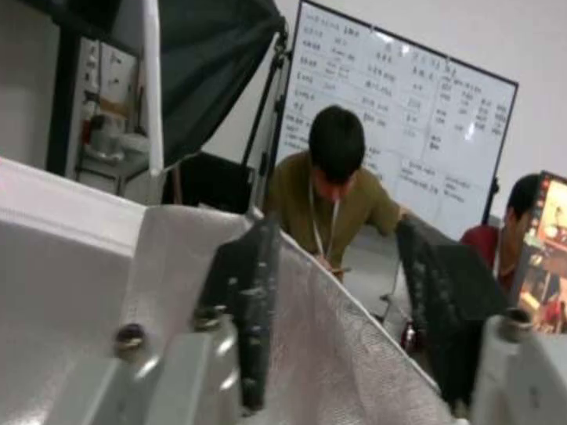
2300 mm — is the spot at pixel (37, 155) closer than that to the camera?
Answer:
Yes.
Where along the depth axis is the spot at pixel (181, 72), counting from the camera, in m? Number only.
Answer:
1.055
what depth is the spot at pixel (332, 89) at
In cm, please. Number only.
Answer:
225.9
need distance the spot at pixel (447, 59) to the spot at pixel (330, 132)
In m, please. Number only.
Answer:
1.462
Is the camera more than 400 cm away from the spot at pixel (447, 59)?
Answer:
No.
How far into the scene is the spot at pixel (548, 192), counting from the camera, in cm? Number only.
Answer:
91.6
